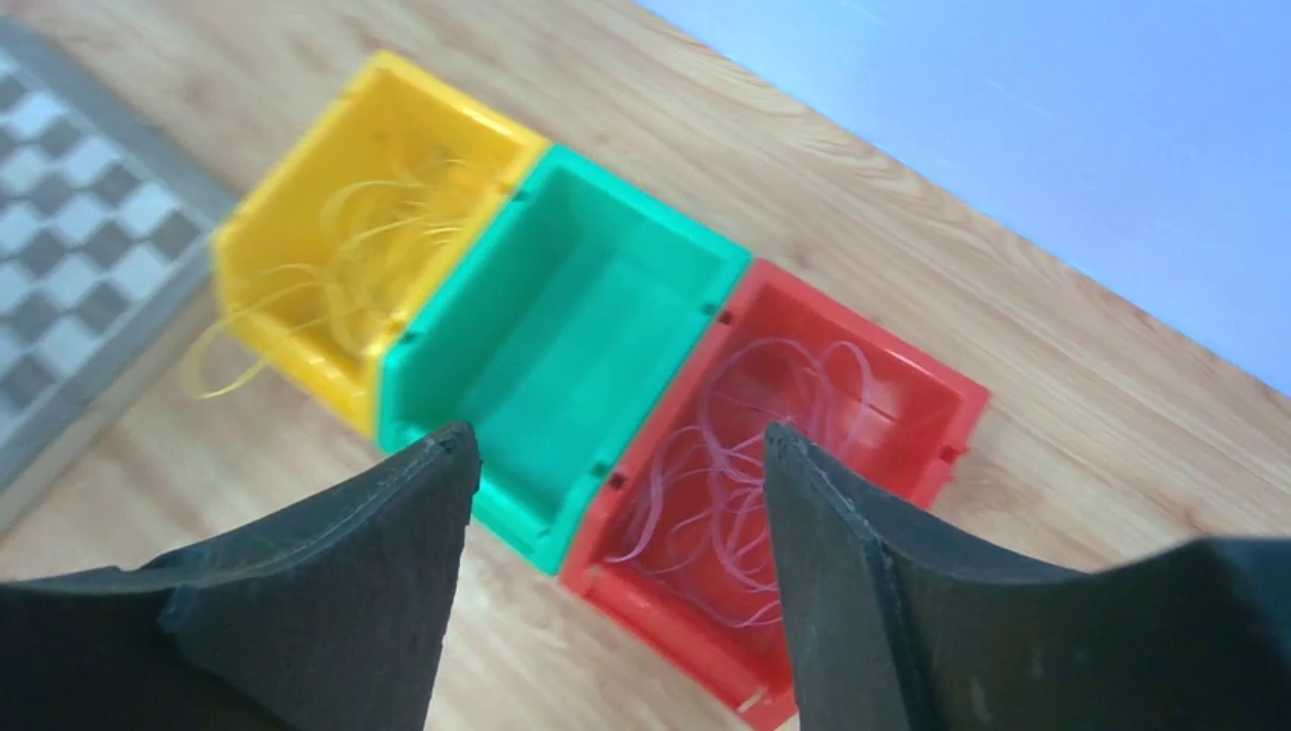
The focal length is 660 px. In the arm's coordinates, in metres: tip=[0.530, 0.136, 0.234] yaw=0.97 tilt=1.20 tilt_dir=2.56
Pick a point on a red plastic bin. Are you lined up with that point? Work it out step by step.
Red plastic bin: at (921, 414)
Spot straight below the gripper: (646, 516)
Offset right in the image ≈ 0.136 m
Offset up in the image ≈ 0.045 m
Image right, in the arm's axes = (cos(yaw), sin(yaw)) = (cos(0.97), sin(0.97)) = (0.565, 0.825)
Image up, in the arm's axes = (-sin(yaw), cos(yaw)) = (-0.825, 0.565)
Move = offset right · image right + offset up · image up = 0.136 · (0.565, 0.825) + 0.045 · (-0.825, 0.565) = (0.040, 0.138) m
Goal = tip + move = (0.530, 0.136) + (0.040, 0.138) = (0.570, 0.274) m
Length of the move = √(0.040² + 0.138²) = 0.144 m
Lined up (within 0.02 m)? 0.144 ≥ 0.02, so no
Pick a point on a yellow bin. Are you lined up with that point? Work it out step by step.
Yellow bin: at (343, 242)
Spot straight below the gripper: (646, 516)
Offset right in the image ≈ -0.183 m
Offset up in the image ≈ 0.163 m
Image right, in the arm's axes = (cos(yaw), sin(yaw)) = (cos(0.97), sin(0.97)) = (0.565, 0.825)
Image up, in the arm's axes = (-sin(yaw), cos(yaw)) = (-0.825, 0.565)
Move = offset right · image right + offset up · image up = -0.183 · (0.565, 0.825) + 0.163 · (-0.825, 0.565) = (-0.238, -0.059) m
Goal = tip + move = (0.530, 0.136) + (-0.238, -0.059) = (0.292, 0.077) m
Length of the move = √((-0.238)² + (-0.059)²) = 0.245 m
Lined up (within 0.02 m)? 0.245 ≥ 0.02, so no
